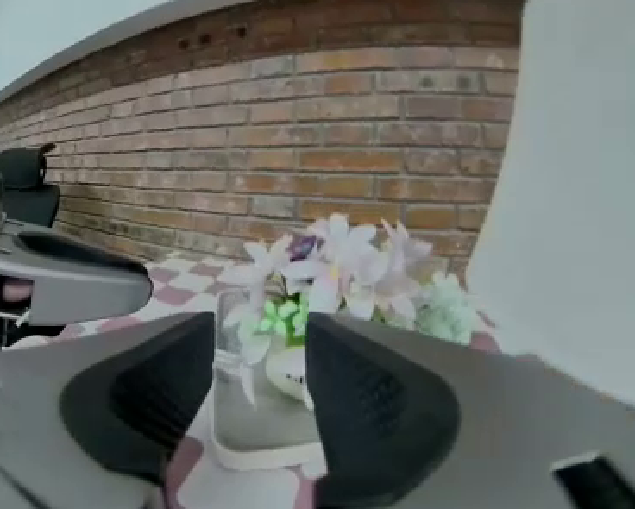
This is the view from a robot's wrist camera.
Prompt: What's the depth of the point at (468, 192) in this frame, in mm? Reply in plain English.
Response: Around 527 mm.

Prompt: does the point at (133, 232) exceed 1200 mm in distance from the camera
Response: no

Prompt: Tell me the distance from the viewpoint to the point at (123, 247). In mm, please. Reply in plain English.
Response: It's roughly 733 mm from the lens.

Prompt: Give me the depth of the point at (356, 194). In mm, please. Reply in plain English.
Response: Its depth is about 564 mm.

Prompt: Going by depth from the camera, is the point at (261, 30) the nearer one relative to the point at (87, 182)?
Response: yes

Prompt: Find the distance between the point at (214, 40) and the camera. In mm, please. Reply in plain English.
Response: Around 481 mm.

